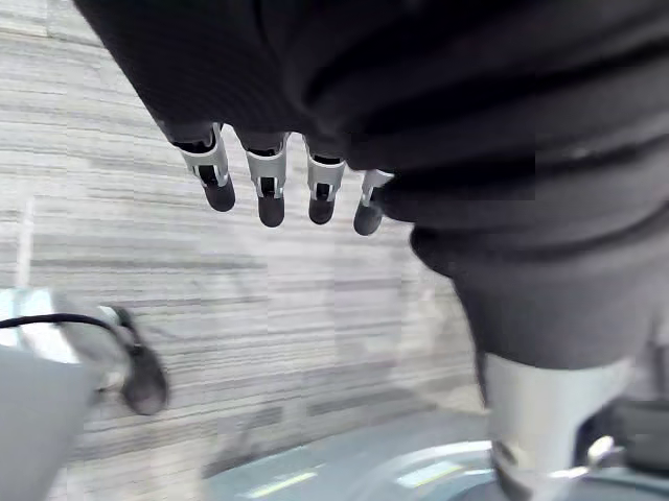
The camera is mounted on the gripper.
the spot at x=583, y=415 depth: 10.5 cm
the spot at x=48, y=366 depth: 19.9 cm
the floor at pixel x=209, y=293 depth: 55.9 cm
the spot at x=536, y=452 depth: 11.7 cm
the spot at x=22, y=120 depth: 48.9 cm
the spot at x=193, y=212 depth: 57.1 cm
